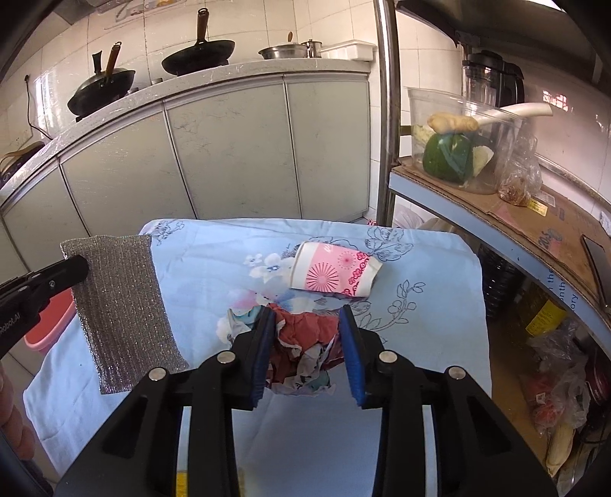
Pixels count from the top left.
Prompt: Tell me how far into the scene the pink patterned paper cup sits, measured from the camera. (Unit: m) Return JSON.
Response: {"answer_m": 0.222}

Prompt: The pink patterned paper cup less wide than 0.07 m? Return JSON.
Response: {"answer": true}

